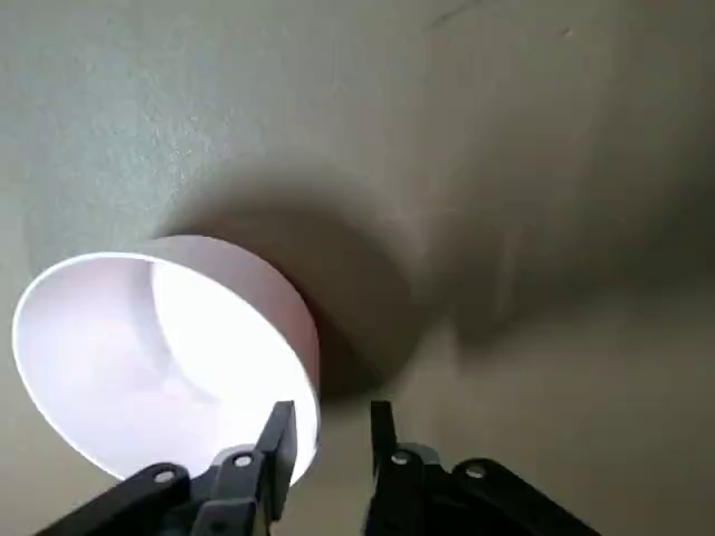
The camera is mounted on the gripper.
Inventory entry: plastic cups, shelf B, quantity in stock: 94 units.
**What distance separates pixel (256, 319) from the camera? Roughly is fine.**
19cm

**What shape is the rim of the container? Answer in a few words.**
Round, like a circle

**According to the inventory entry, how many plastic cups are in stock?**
There are 94 units in stock.

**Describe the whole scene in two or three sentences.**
A pale pinkish-white, open container sits on a plain, grey-brown surface, with its brightly lit inside visible. The two black fingers of a gripper reach in from the bottom edge. Dark, soft shadows fall across the surface to the right of the container.

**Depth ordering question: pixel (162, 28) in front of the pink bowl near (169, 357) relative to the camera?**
Yes

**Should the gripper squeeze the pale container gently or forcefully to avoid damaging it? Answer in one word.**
Gently

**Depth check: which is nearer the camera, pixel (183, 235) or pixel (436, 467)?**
Pixel (436, 467)

